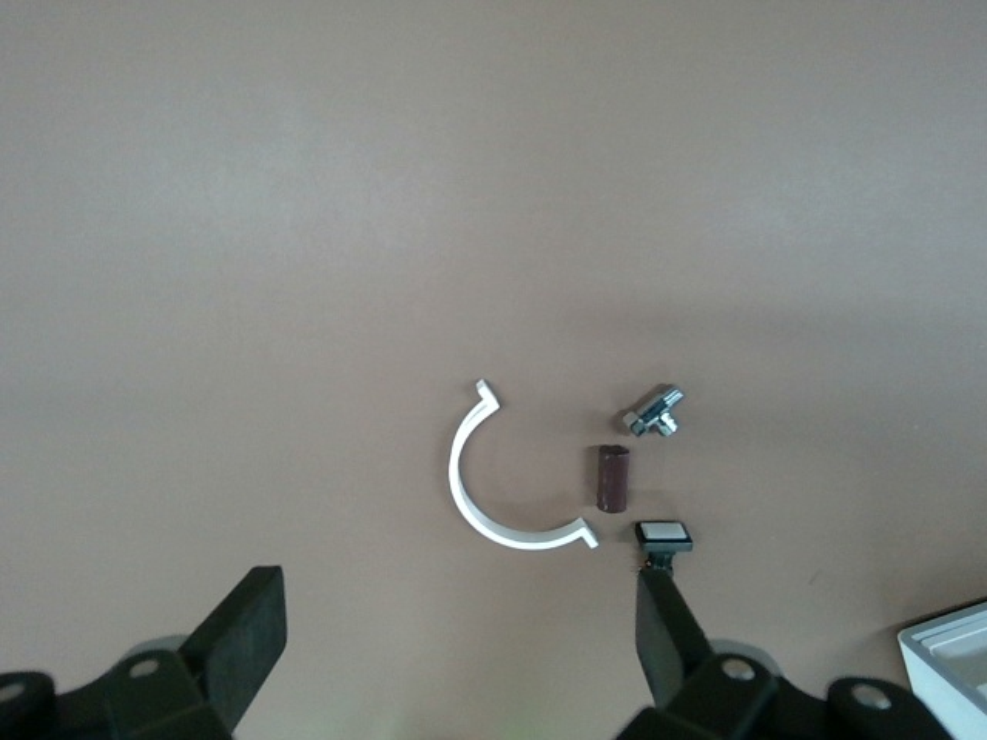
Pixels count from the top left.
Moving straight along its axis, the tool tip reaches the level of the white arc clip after 42 centimeters.
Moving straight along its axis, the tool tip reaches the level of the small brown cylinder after 40 centimeters.
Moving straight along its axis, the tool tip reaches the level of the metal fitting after 40 centimeters.
